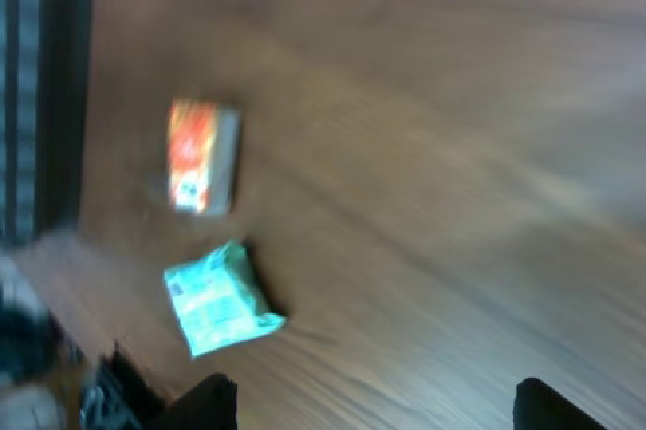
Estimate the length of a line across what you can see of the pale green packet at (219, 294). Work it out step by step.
True size ≈ 6.8 cm
Endpoints: (204, 257), (240, 341)
Size in the image = √((240 − 204)² + (341 − 257)²) = 91 px
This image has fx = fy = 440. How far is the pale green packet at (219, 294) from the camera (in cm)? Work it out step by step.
Distance from the camera = focal length × true size / size in the image = 440 × 6.8 / 91 = 32.9 cm
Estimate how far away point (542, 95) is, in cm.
20.8
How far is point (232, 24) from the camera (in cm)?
31.1
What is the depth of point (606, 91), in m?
0.19
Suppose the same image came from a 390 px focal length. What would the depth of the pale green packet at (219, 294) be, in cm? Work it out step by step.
Distance from the camera = focal length × true size / size in the image = 390 × 6.8 / 91 = 29.1 cm
